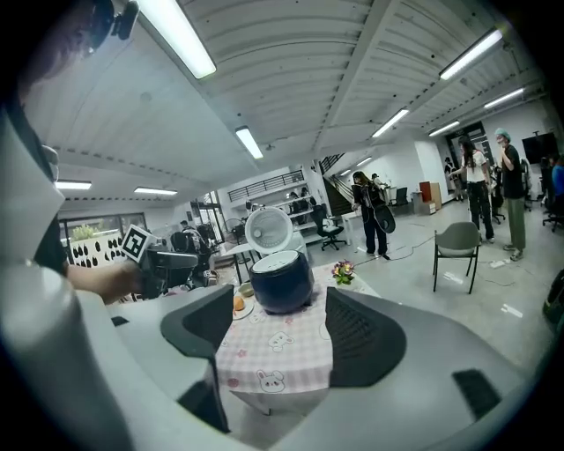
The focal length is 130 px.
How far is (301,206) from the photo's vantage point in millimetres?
3752

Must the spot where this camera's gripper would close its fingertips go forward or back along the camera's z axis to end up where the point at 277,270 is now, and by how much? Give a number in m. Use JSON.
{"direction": "forward", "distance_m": 0.388}

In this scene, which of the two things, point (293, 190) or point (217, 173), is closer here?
point (217, 173)

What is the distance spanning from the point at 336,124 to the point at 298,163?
174.3 centimetres

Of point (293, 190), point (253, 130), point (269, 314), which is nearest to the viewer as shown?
point (269, 314)

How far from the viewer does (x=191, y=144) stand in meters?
1.996

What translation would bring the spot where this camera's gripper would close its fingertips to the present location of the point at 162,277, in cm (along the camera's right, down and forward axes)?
(-26.7, 6.9, 12.7)

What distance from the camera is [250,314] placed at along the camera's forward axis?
0.571 meters

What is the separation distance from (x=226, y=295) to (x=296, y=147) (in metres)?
4.140

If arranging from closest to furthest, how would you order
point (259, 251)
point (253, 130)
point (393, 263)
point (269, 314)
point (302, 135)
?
1. point (269, 314)
2. point (259, 251)
3. point (393, 263)
4. point (253, 130)
5. point (302, 135)

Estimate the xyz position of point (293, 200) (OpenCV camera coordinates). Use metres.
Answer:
(0.334, -0.689, 3.786)

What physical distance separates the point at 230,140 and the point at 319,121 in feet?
6.386

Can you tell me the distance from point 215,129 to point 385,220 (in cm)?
334.6

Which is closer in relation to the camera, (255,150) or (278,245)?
(278,245)

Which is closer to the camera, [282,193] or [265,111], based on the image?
[265,111]

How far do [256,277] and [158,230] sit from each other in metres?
4.866

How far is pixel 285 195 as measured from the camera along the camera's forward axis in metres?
4.229

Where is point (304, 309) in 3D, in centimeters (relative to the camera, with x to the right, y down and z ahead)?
(10.1, 37.5, 52.1)

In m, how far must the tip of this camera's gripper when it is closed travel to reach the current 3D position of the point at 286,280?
0.418

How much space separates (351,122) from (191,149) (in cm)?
362.3

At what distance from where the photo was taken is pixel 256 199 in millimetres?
4249

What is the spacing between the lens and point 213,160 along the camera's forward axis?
286.5cm

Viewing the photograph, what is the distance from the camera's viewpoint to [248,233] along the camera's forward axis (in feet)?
2.449

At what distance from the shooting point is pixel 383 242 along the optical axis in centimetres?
202.9

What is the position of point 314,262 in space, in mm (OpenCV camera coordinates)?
(691, 801, 2708)

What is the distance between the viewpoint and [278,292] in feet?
1.602

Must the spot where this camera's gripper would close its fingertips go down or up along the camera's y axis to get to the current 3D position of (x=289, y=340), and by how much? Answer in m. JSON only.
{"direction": "down", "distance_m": 0.356}
